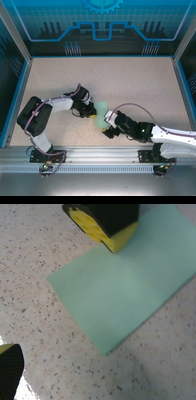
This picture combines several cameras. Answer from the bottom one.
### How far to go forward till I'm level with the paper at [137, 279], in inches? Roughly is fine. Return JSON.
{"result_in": 5}

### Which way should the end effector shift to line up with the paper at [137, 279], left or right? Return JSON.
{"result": "right"}

